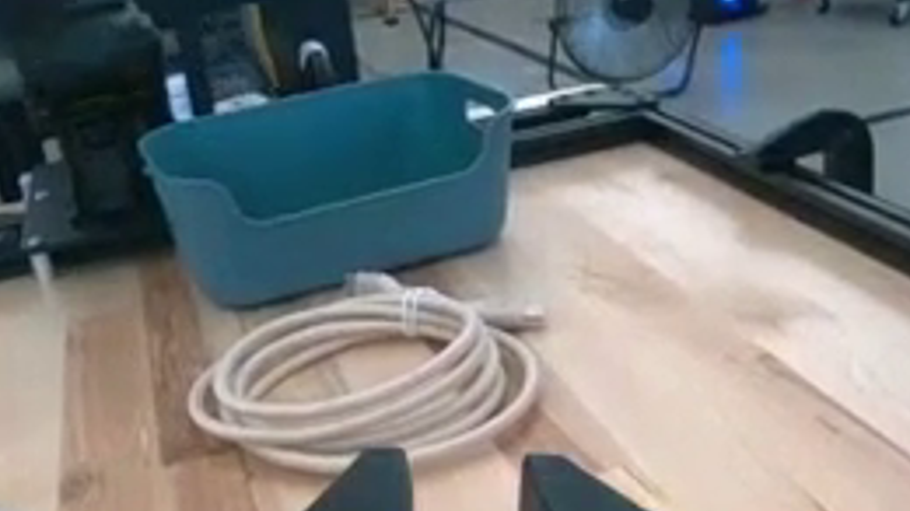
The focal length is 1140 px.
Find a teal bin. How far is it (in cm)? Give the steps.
Position in the image: (400, 208)
Edge pixels: (170, 225), (510, 140)
Size in pixels = √((510 − 170)² + (225 − 140)²) = 350 px
True size ≈ 18.9 cm
Distance = focal length × true size / size in pixels = 1140 × 18.9 / 350 = 61.6 cm
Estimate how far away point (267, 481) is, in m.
0.452
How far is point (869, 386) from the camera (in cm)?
44.7
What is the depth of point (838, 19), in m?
4.907
